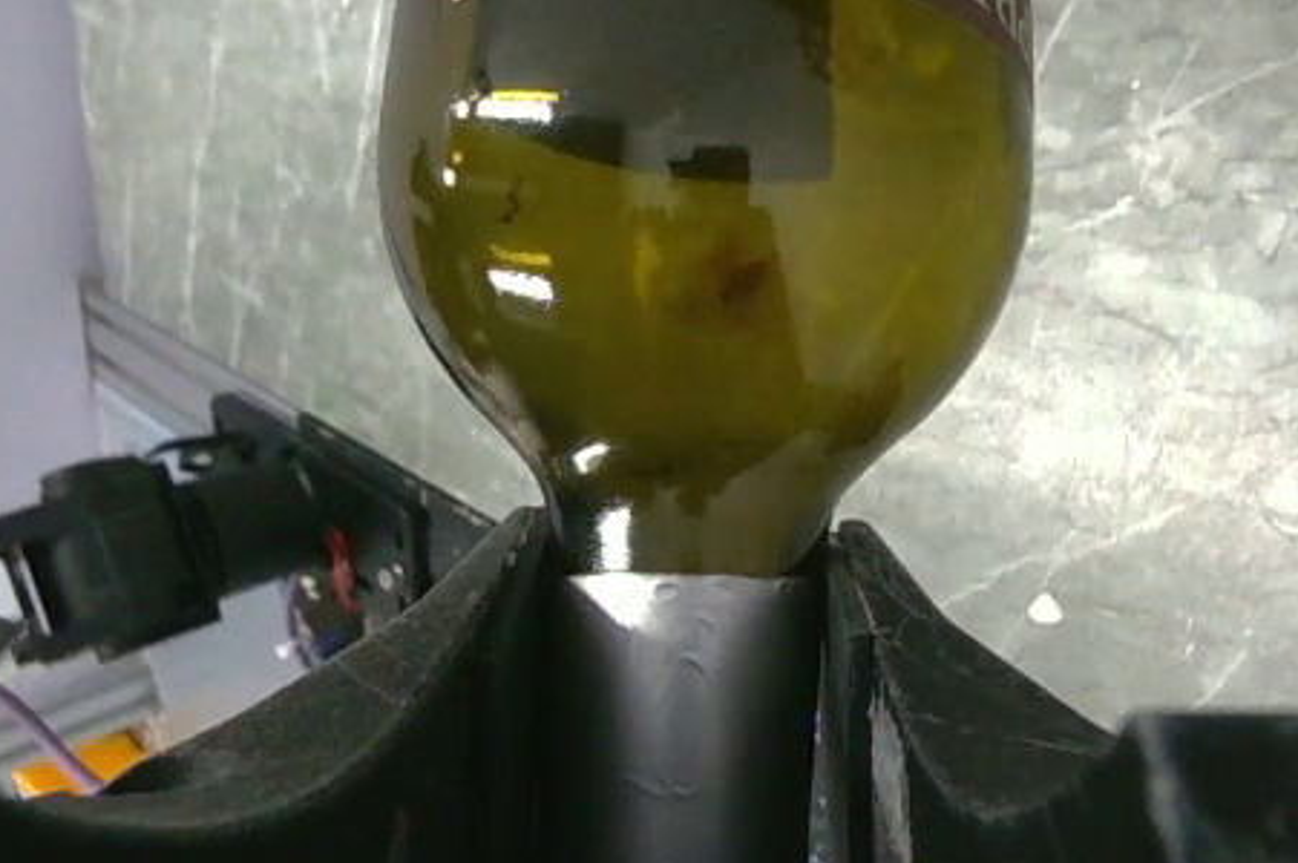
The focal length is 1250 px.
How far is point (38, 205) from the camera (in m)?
0.770
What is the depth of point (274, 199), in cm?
61.5
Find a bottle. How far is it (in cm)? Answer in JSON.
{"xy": [703, 128], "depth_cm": 11.0}
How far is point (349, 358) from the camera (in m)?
0.598
